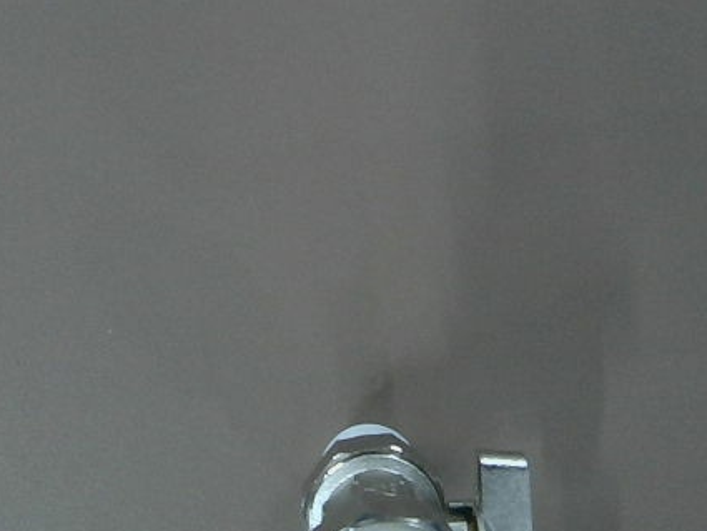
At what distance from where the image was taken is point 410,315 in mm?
255

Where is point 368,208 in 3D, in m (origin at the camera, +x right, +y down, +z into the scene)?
(0.005, -0.018, 0.250)

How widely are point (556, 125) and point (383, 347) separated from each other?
0.296 ft

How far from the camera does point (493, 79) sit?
0.246 metres

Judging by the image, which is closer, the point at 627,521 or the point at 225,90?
the point at 225,90

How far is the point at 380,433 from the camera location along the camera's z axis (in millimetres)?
252

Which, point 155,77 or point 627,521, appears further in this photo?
point 627,521

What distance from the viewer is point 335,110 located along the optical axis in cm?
24.5

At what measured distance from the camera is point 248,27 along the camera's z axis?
241 millimetres

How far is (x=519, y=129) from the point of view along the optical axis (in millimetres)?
248

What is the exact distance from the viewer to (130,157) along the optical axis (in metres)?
0.244

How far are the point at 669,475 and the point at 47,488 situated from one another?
0.679 ft

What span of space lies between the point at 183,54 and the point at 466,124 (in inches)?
3.66

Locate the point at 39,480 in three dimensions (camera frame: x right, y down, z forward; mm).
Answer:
(-105, 72, 257)

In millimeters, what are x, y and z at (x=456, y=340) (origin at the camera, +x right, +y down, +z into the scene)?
(34, 24, 256)

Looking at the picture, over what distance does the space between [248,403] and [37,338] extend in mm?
73

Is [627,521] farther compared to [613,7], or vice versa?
[627,521]

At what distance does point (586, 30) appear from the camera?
0.245 metres

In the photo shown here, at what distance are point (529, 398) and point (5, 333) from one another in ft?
0.570

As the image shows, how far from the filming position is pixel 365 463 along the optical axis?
8.89 inches

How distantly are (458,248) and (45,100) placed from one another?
14.1 centimetres
